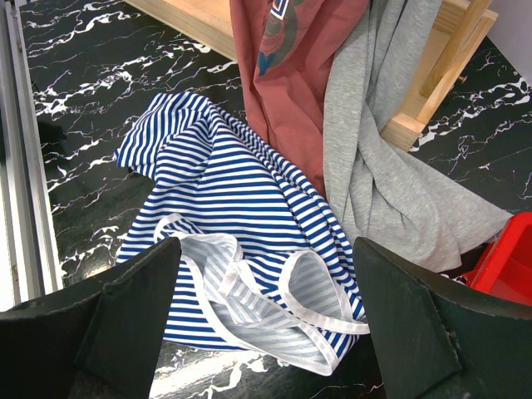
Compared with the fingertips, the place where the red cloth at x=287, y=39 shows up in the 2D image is higher.
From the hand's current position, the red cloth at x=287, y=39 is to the right.
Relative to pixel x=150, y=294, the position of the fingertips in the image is higher.
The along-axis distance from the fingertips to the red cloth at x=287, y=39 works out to 26 cm.
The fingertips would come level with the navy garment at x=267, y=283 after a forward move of 7 cm.
